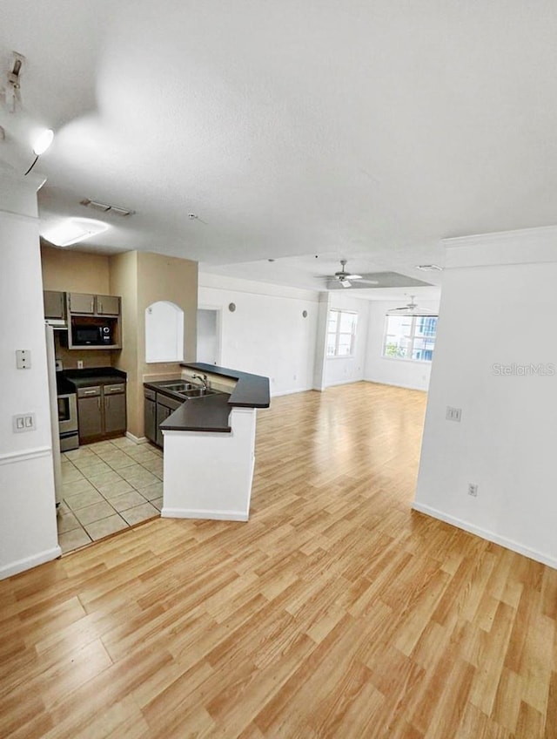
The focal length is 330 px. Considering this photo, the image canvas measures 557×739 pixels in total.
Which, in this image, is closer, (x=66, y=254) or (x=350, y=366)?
(x=66, y=254)

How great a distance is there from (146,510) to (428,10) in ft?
11.7

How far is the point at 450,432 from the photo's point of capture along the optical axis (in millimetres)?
3066

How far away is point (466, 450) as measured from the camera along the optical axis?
2.98 m

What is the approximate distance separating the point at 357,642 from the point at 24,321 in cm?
283

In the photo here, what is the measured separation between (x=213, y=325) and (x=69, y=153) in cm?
524

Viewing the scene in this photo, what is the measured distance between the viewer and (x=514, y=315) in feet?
8.79

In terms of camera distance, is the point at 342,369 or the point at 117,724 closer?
the point at 117,724

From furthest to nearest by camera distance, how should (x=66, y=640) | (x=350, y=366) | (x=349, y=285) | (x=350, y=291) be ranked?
(x=350, y=366)
(x=350, y=291)
(x=349, y=285)
(x=66, y=640)

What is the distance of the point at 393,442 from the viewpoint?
5297 millimetres

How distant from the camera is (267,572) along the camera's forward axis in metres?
2.34

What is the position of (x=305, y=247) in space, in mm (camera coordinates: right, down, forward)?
(300, -1382, 3674)

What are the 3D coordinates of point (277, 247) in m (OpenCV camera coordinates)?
(-0.01, -1.40, 3.73)

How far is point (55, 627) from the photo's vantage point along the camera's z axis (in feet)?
6.10

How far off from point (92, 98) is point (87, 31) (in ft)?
1.20

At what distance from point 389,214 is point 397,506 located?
275 centimetres

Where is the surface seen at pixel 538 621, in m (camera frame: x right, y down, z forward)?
(1.67, 1.62, 2.08)

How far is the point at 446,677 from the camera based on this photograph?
1.70 m

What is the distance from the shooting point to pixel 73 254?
15.0 ft

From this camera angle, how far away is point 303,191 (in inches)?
83.4

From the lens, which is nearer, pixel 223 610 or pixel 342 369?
pixel 223 610

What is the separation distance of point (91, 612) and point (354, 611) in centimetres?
162

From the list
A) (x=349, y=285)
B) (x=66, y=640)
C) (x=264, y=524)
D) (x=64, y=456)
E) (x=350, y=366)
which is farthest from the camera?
(x=350, y=366)
